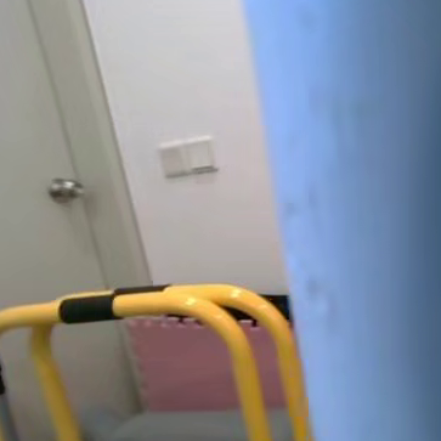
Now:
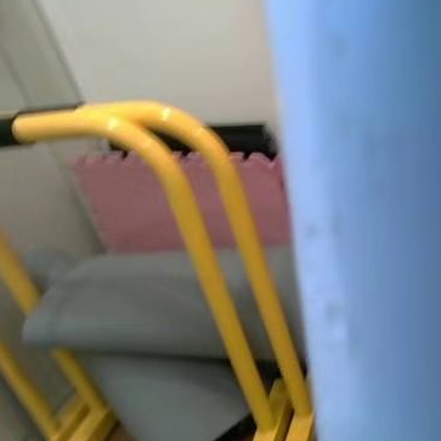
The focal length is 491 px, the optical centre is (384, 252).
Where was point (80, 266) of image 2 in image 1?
[127, 425]
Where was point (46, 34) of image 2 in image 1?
[128, 218]
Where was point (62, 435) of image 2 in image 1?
out of view
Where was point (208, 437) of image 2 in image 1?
out of view
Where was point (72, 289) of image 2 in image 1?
out of view
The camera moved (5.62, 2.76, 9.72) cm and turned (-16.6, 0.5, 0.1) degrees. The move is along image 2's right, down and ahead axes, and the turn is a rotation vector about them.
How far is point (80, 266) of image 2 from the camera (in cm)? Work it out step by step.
In image 1: (127, 425)
Lens distortion: small
With the camera's turn undone = (127, 425) rotated by (16.6, -0.5, -0.1) degrees = (136, 277)
Shift in x = 136 - 80 = 56 px
Pixels from centre = 136 - 384 = -248 px
Depth = (focal length × move right - pixels from centre × move ahead) / shift = (491 × 5.62 - (-248) × 9.72) / 56 = (2759.42 - (-2410.56)) / 56 = 5169.98 / 56 = 92.3 cm
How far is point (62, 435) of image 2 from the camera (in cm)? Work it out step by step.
In image 1: out of view, so can't triangulate
Depth by eye ≈ 96.1 cm
